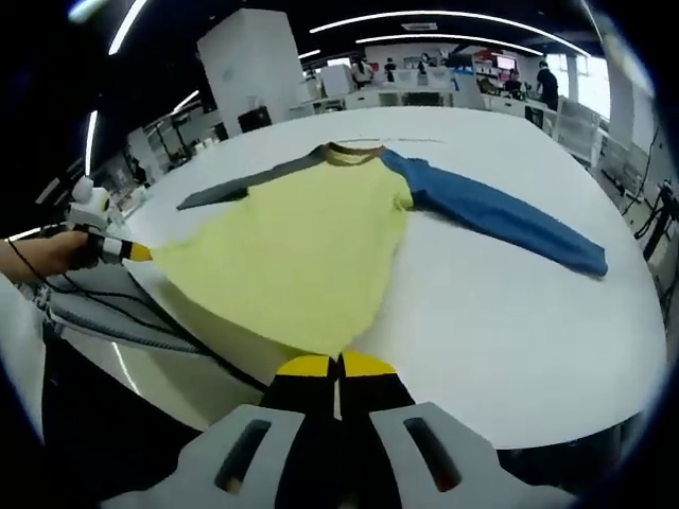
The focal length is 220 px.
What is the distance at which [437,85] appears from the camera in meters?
1.666

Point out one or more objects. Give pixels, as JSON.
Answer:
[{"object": "white pillar", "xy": [254, 64]}]

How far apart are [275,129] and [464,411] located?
126.6 centimetres

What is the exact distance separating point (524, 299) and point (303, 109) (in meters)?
3.386

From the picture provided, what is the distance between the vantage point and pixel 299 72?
262.5 centimetres

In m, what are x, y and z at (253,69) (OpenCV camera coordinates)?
(-1.104, -2.445, 2.061)

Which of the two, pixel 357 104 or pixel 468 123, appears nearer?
pixel 468 123

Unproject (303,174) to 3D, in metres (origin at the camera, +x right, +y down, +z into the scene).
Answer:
(-0.063, -0.154, 0.411)

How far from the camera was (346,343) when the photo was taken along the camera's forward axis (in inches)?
6.25

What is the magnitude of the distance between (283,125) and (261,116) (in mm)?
1764

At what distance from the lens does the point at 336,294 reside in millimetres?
195

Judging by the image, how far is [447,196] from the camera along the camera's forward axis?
0.265 m

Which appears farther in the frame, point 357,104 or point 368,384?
point 357,104

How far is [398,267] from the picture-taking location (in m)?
0.212

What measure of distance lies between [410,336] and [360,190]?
225 millimetres

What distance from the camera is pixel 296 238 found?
10.35 inches

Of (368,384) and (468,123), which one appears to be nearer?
(368,384)

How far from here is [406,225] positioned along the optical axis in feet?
0.834
